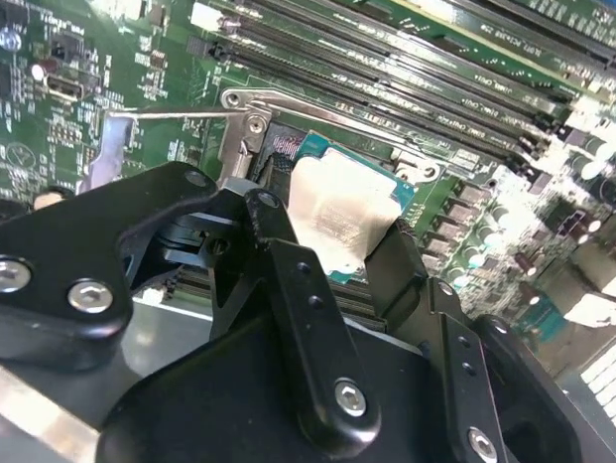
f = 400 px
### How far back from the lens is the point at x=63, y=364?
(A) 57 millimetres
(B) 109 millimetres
(A)

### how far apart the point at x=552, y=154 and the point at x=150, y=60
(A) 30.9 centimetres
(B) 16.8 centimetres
(B)

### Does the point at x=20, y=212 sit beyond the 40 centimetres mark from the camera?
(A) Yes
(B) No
(B)

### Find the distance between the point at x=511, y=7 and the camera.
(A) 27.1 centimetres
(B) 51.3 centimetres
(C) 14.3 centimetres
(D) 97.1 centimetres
(C)

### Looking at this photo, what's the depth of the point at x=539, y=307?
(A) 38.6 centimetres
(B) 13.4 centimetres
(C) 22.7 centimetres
(C)

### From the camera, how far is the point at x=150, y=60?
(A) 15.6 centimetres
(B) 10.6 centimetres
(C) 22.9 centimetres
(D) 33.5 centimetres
(A)

